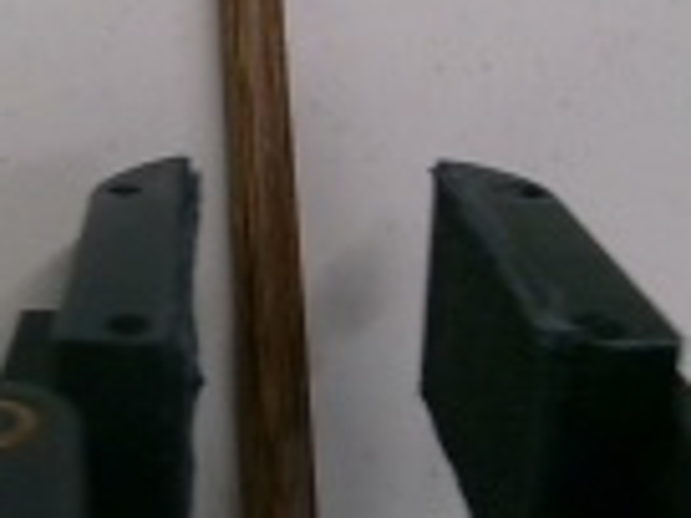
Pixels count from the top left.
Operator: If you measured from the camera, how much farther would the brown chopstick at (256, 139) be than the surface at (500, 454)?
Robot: 29 mm
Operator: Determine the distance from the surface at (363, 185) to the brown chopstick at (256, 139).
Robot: 14 mm
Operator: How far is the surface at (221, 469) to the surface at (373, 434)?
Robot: 18 mm
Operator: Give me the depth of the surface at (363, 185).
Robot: 122 mm
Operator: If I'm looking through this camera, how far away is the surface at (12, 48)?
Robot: 104 mm
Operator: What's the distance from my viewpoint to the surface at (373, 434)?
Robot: 121 mm
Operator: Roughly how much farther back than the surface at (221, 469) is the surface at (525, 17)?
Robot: 24 mm
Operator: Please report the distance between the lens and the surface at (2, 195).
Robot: 102 mm
